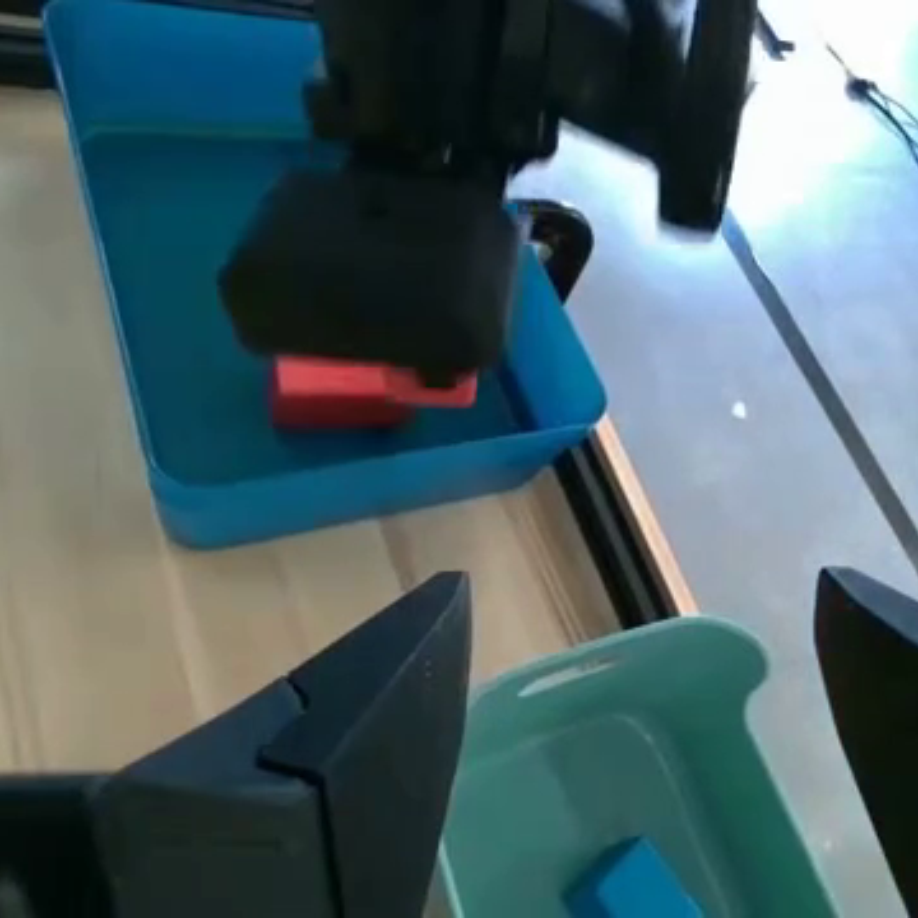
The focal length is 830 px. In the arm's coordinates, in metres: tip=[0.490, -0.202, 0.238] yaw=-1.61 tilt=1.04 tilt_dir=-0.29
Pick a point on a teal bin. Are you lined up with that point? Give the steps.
Teal bin: pixel (613, 756)
Spot straight below the gripper: (335, 888)
Offset right in the picture ≈ 0.108 m
Offset up in the picture ≈ 0.059 m
Picture right, in the arm's axes = (cos(yaw), sin(yaw)) = (cos(-1.61), sin(-1.61)) = (-0.039, -0.999)
Picture up, in the arm's axes = (-sin(yaw), cos(yaw)) = (0.999, -0.039)
Move = offset right × picture right + offset up × picture up = 0.108 × (-0.039, -0.999) + 0.059 × (0.999, -0.039) = (0.055, -0.110) m
New position = tip + move = (0.490, -0.202) + (0.055, -0.110) = (0.545, -0.312) m
Length of the move = √(0.055² + (-0.110)²) = 0.123 m
Lined up (within 0.02 m)? 0.123 ≥ 0.02, so no
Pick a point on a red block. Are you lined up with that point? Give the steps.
Red block: pixel (330, 393)
Spot straight below the gripper: (335, 888)
Offset right in the picture ≈ -0.041 m
Offset up in the picture ≈ 0.183 m
Picture right, in the arm's axes = (cos(yaw), sin(yaw)) = (cos(-1.61), sin(-1.61)) = (-0.039, -0.999)
Picture up, in the arm's axes = (-sin(yaw), cos(yaw)) = (0.999, -0.039)
Move = offset right × picture right + offset up × picture up = -0.041 × (-0.039, -0.999) + 0.183 × (0.999, -0.039) = (0.184, 0.034) m
New position = tip + move = (0.490, -0.202) + (0.184, 0.034) = (0.674, -0.168) m
Length of the move = √(0.184² + 0.034²) = 0.187 m
Lined up (within 0.02 m)? 0.187 ≥ 0.02, so no
